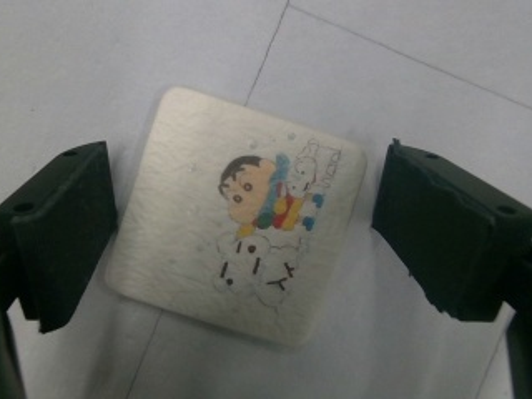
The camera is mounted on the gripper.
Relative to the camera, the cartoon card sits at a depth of 9.5 cm.
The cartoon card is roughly 5.7 cm across.
